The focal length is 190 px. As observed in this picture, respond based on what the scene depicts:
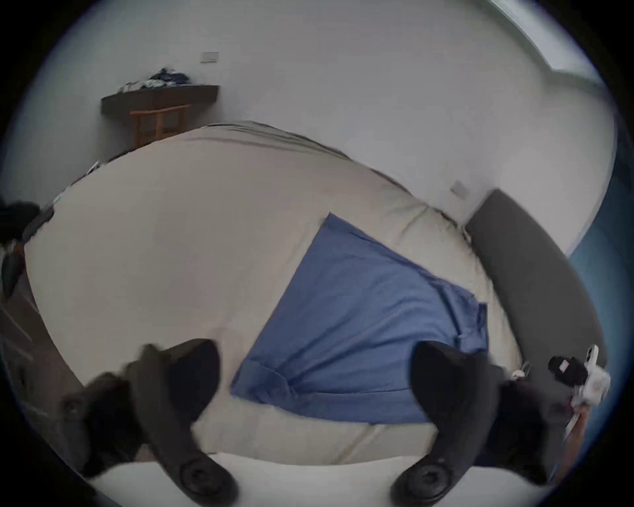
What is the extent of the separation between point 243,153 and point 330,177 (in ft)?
1.25

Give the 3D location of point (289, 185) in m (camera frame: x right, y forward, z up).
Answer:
(-0.092, 0.592, 0.229)

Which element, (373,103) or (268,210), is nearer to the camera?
(268,210)

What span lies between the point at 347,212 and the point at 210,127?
935 mm

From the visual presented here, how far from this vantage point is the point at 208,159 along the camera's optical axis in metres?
0.54

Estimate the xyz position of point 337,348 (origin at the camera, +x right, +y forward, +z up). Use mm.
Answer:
(34, 284, -156)

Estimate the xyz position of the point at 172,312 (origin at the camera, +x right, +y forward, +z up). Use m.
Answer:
(-0.218, 0.220, -0.087)

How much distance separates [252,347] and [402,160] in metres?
1.37

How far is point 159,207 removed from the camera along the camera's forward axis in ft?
1.08

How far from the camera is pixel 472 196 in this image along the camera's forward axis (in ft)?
3.68

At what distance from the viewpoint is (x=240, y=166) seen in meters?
0.57

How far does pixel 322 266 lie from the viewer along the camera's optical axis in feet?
1.32

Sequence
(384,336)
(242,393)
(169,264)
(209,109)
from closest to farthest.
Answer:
(242,393), (169,264), (384,336), (209,109)

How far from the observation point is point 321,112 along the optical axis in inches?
39.79

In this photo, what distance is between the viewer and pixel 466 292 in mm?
489

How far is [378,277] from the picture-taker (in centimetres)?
44.6

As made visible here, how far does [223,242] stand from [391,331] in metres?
0.38

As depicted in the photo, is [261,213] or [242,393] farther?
[261,213]

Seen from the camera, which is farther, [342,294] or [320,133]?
[320,133]

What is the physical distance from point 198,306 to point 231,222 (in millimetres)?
206

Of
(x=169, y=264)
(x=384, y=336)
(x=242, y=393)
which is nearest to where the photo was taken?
(x=242, y=393)

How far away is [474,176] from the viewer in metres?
1.02

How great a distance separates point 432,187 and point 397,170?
0.31m
